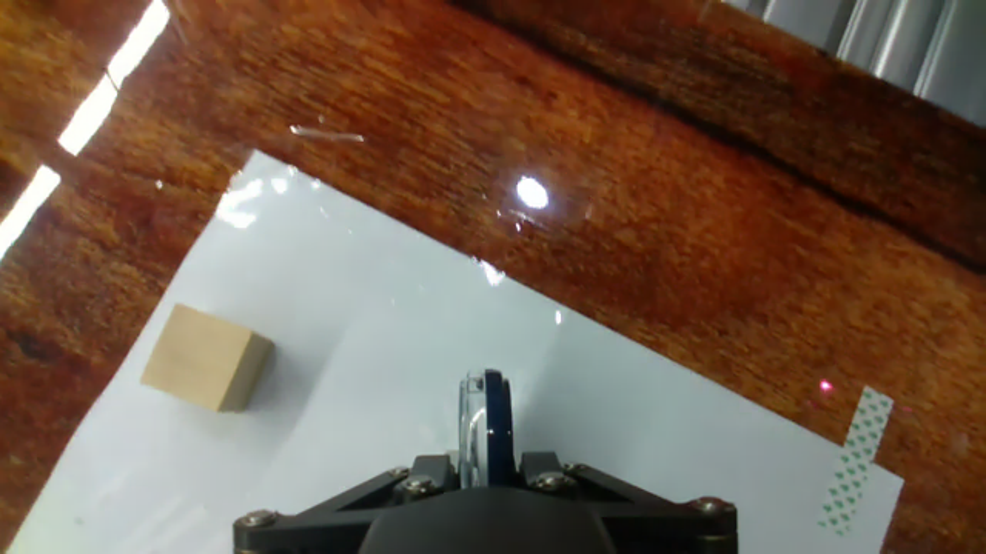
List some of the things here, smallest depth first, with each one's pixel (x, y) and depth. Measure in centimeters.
wooden block: [202, 359]; 24.6 cm
green patterned tape strip: [845, 491]; 28.0 cm
white paper sheet: [375, 323]; 28.2 cm

